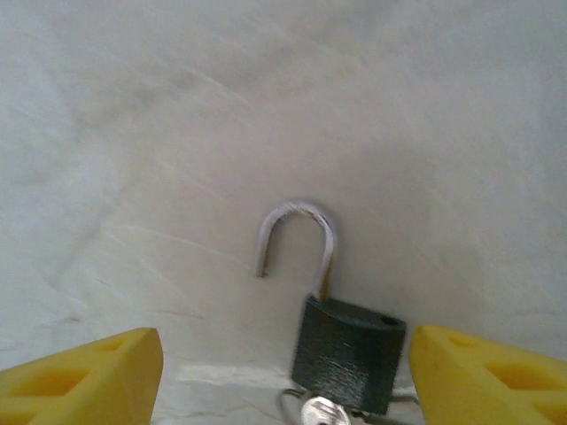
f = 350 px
(1) The spot at (404, 296) to the spot at (50, 282), how far (meters)? Leave out the unit.
Solution: 0.144
(2) What's the camera depth reading for the spot at (273, 294) (meters)? Leave out the unit.
Solution: 0.122
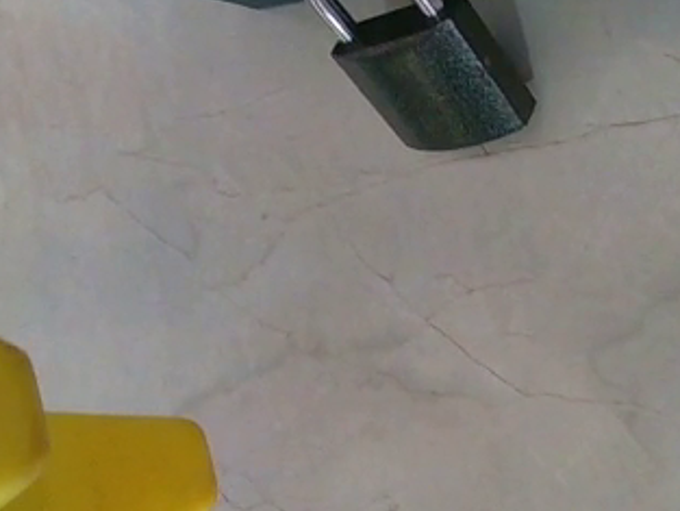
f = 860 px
(3) The spot at (463, 327) to the spot at (537, 390), how far (meters)? Leave out the unit.
Solution: 0.023
(4) What's the camera depth reading for the spot at (116, 466) (meters)? Leave out the unit.
Solution: 0.139
